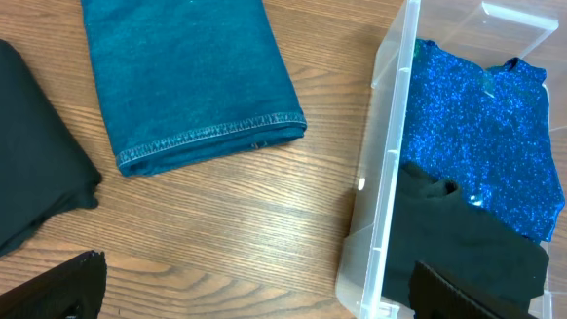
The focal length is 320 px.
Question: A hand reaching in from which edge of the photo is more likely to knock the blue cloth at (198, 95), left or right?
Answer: Left

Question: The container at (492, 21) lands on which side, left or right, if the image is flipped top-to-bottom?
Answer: Right

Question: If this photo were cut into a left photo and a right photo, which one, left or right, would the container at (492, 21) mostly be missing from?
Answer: Left

